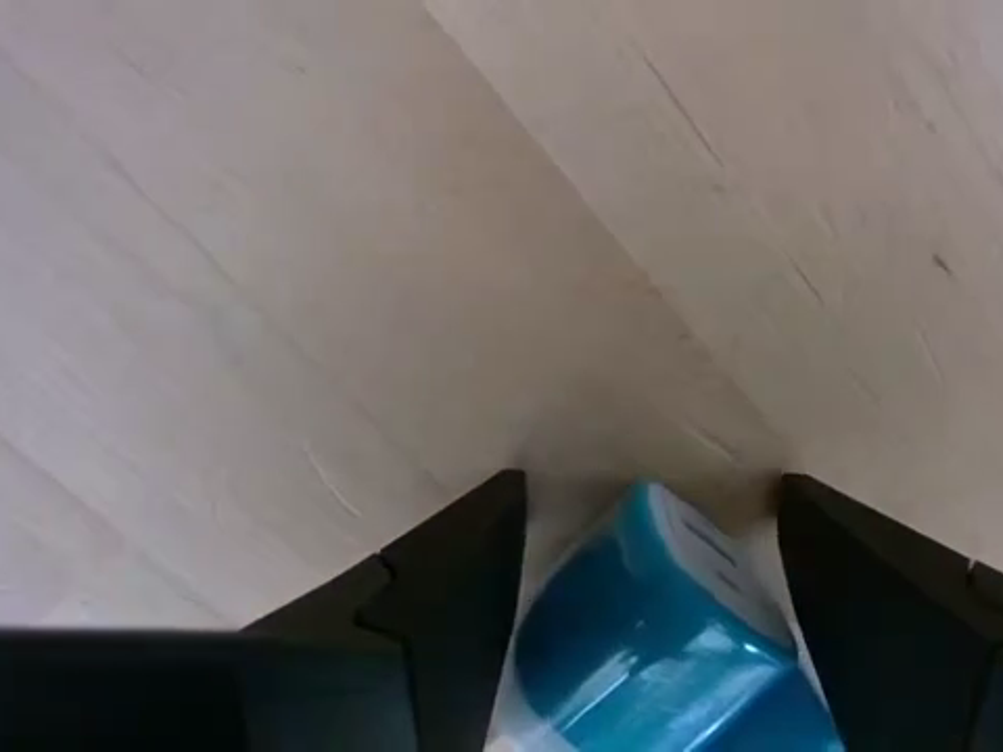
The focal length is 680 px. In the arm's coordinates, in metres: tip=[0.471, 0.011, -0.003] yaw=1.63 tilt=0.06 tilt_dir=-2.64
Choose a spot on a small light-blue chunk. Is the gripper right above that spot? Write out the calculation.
Small light-blue chunk: pixel (648, 625)
Spot straight below the gripper: (649, 500)
Offset right in the image ≈ -0.001 m
Offset up in the image ≈ -0.007 m
Image right, in the arm's axes = (cos(yaw), sin(yaw)) = (cos(1.63), sin(1.63)) = (-0.059, 0.998)
Image up, in the arm's axes = (-sin(yaw), cos(yaw)) = (-0.998, -0.059)
Move = offset right · image right + offset up · image up = -0.001 · (-0.059, 0.998) + (-0.007) · (-0.998, -0.059) = (0.007, -0.001) m
Target = tip + move = (0.471, 0.011) + (0.007, -0.001) = (0.478, 0.010) m
Distance to move = √(0.007² + (-0.001)²) = 0.007 m
Lined up (within 0.02 m)? 0.007 < 0.02, so yes
